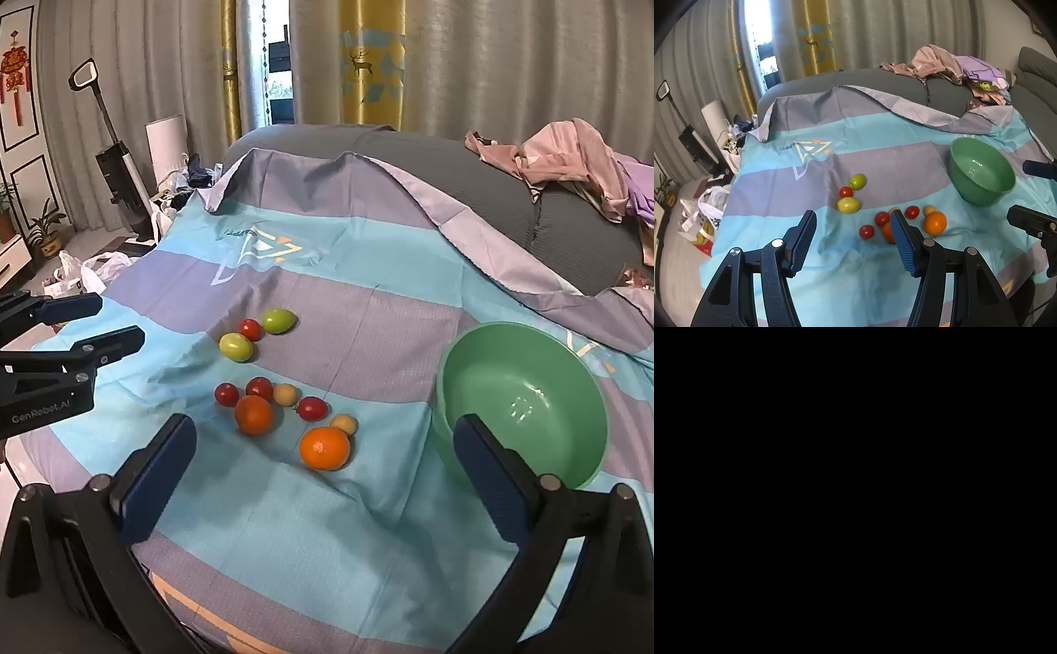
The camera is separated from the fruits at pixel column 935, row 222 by 23.6cm.
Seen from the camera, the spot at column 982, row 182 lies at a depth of 32.0cm.
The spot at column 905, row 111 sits 54.7cm from the camera.
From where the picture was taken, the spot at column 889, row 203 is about 32.1cm away.
